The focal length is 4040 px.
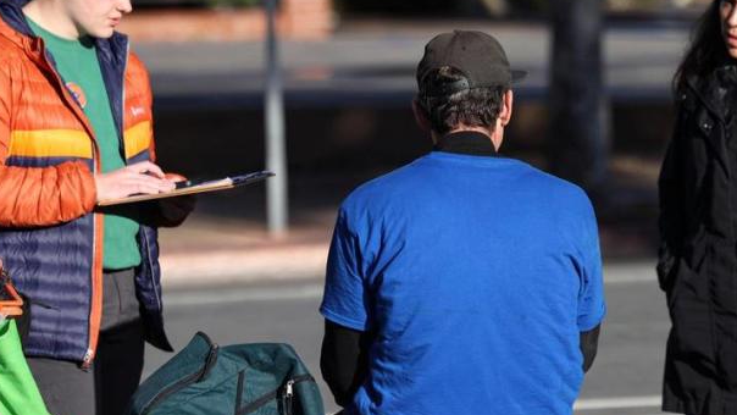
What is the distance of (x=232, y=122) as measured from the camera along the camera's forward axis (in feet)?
112

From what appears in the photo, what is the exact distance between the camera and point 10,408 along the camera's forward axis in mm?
8945

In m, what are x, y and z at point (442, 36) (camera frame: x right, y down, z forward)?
(0.16, -0.38, 9.01)

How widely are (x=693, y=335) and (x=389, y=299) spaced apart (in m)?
2.09

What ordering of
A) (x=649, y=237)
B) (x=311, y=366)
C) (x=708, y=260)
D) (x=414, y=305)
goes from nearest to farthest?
(x=414, y=305)
(x=708, y=260)
(x=311, y=366)
(x=649, y=237)

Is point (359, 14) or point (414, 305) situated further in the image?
point (359, 14)

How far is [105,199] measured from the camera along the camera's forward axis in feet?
31.5

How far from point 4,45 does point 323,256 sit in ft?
56.0

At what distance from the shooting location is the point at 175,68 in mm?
46845

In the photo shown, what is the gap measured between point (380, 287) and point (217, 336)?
40.4ft

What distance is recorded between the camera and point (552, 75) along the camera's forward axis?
29.5m

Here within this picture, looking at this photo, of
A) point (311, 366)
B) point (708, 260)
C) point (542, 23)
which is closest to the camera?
point (708, 260)

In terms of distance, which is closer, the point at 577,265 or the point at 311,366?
the point at 577,265

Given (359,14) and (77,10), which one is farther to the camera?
(359,14)

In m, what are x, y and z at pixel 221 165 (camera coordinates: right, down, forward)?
(-1.21, -0.35, 33.17)

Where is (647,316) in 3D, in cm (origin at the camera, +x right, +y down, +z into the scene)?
(150, 59, 2170)

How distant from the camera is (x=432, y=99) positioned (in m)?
8.86

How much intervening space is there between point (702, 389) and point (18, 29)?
7.08 feet

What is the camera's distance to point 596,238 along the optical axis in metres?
8.95

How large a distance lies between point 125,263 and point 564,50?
63.6 feet

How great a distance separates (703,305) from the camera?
1062 cm

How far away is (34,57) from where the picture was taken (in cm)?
966

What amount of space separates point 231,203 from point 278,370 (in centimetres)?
2202
